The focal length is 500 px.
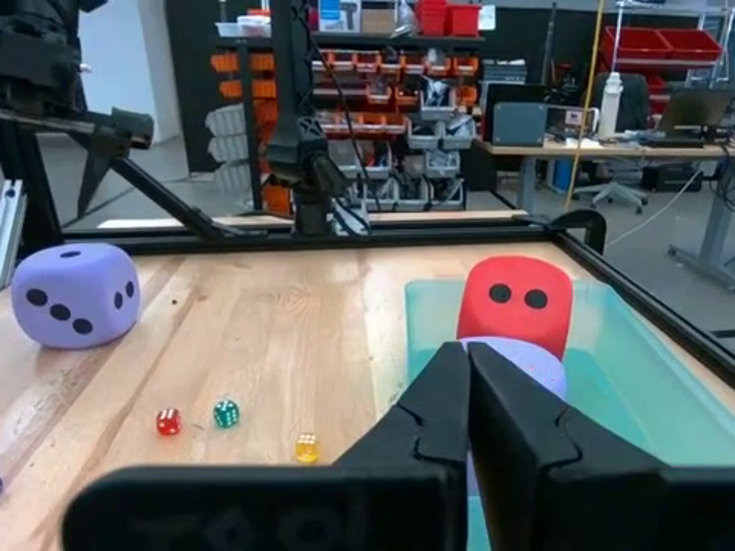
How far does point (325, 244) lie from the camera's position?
0.740 metres

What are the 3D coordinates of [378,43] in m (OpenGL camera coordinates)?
(0.054, 1.009, -2.180)

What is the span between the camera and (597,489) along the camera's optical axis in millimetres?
43

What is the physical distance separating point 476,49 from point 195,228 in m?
1.887

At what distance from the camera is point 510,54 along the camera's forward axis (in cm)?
407.5

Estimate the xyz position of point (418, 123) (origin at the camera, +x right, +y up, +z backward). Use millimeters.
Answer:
(241, 701, -2293)

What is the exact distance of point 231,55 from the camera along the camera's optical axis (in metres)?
2.673

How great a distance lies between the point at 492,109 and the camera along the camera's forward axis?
85.53 inches

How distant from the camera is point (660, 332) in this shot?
1.593 ft

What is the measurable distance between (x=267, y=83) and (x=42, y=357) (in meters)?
2.388

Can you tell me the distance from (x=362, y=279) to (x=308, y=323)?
0.429 ft

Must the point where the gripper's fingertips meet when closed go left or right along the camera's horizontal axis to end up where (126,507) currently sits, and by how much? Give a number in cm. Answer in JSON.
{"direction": "left", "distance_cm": 3.8}

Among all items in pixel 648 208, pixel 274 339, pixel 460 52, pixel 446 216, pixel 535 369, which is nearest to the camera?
pixel 535 369

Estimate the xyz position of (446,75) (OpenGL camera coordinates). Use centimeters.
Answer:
(35.4, 88.7, -220.0)

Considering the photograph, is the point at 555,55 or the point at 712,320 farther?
the point at 555,55

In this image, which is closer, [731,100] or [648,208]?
[731,100]

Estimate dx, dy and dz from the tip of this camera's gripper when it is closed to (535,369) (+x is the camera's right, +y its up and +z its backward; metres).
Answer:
(0.081, -0.038, -0.188)

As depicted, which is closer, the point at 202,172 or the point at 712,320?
the point at 712,320

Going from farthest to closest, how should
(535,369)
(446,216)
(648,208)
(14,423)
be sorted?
(648,208)
(446,216)
(14,423)
(535,369)

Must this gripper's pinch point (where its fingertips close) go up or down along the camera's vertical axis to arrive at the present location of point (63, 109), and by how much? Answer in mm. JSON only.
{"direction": "up", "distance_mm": 159}

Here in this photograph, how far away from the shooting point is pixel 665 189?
3.923 meters

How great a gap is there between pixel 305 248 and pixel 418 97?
5.642 ft

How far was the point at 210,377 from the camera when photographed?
44.6 cm

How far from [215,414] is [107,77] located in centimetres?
532.9

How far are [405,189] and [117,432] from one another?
6.889 feet

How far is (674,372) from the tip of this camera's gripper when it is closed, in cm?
28.7

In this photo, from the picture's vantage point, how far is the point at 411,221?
797 mm
